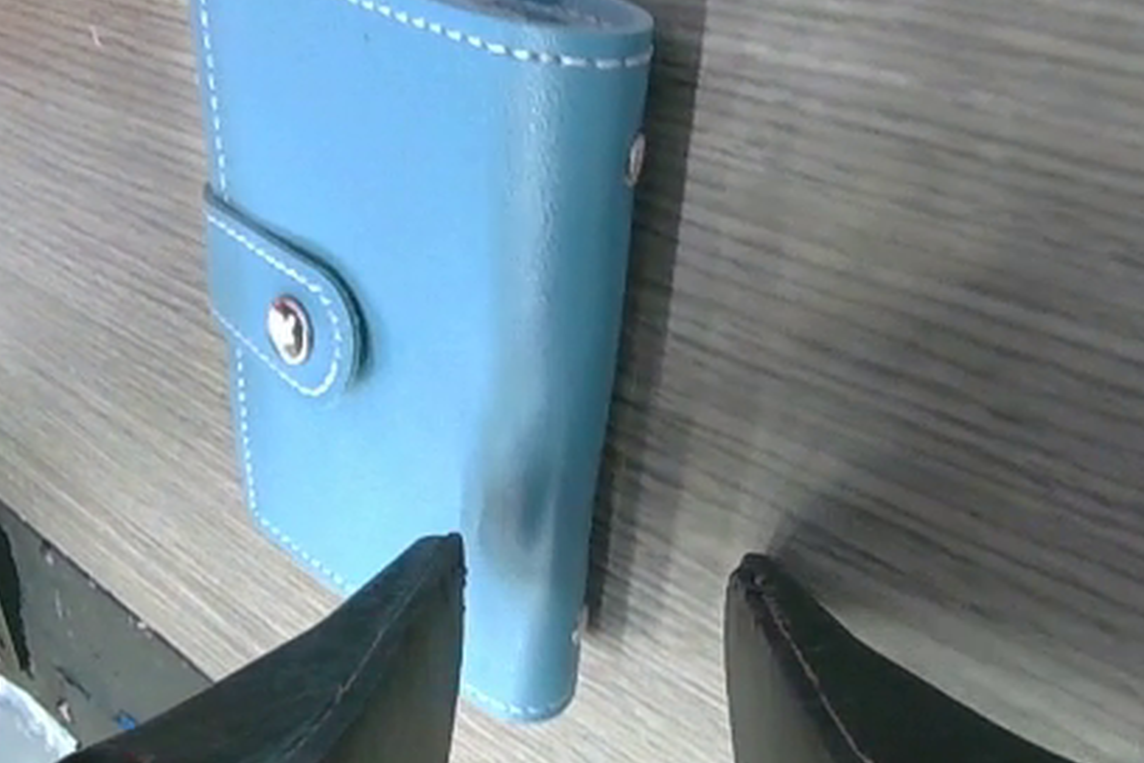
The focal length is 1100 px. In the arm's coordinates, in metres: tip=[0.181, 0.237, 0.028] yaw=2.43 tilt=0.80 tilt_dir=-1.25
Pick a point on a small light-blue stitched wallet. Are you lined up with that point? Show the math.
Small light-blue stitched wallet: at (421, 107)
Where the gripper would land if lowered straight down: (660, 523)
Offset right in the image ≈ -0.019 m
Offset up in the image ≈ 0.060 m
Image right, in the arm's axes = (cos(yaw), sin(yaw)) = (cos(2.43), sin(2.43)) = (-0.757, 0.653)
Image up, in the arm's axes = (-sin(yaw), cos(yaw)) = (-0.653, -0.757)
Move = offset right × image right + offset up × image up = -0.019 × (-0.757, 0.653) + 0.060 × (-0.653, -0.757) = (-0.025, -0.058) m
Goal = tip + move = (0.181, 0.237) + (-0.025, -0.058) = (0.156, 0.179) m
Distance to move = √((-0.025)² + (-0.058)²) = 0.063 m
Lined up (within 0.02 m)? 0.063 ≥ 0.02, so no
